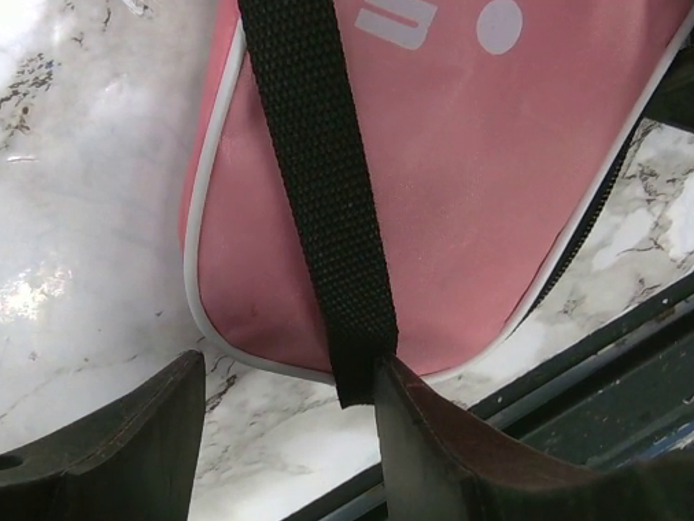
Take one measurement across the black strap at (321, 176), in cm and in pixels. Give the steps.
True size ≈ 1.9 cm
Endpoints: (285, 184), (367, 168)
Size in the image = √((367 − 285)² + (184 − 168)²) = 84 px
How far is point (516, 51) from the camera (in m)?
0.117
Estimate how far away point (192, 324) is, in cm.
16.0
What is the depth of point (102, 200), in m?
0.136
